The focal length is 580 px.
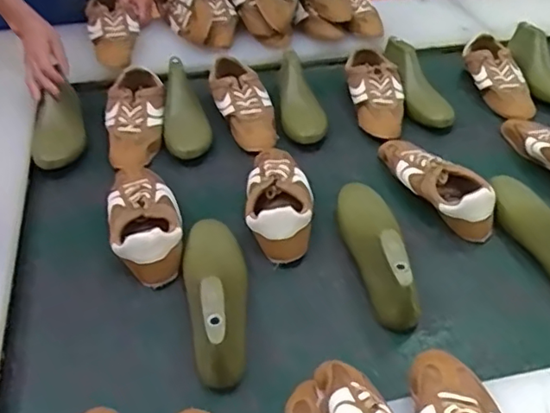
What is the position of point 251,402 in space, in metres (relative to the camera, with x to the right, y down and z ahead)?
(-0.028, 0.231, 0.688)

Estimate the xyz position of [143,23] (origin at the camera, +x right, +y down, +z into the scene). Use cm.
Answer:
(-29.5, -41.0, 130.7)

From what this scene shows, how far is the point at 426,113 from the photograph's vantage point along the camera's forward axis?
43.92 inches

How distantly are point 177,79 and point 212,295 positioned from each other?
1.892 ft

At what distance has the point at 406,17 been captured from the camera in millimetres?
1348

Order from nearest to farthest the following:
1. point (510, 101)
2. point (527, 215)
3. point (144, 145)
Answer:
point (527, 215), point (144, 145), point (510, 101)

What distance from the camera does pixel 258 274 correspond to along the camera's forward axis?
0.866 metres

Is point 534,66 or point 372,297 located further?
point 534,66

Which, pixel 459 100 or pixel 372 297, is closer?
pixel 372 297

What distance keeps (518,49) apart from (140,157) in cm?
85.9

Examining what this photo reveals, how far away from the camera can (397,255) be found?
737 mm

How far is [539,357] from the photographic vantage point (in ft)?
2.347

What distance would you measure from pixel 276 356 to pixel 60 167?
51.0 cm

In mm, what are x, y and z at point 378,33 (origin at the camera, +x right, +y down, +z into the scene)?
(232, -387, 1296)

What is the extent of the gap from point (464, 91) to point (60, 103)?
80.2 centimetres

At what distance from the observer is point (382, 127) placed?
43.78 inches

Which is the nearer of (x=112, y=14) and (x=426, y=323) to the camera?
(x=426, y=323)

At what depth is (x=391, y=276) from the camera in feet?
2.409

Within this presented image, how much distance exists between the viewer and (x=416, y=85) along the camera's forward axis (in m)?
1.135

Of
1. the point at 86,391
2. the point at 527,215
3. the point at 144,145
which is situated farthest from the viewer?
the point at 144,145

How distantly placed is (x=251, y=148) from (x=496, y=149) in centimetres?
46.4

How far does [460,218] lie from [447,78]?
49.5cm

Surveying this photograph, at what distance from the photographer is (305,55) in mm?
1275
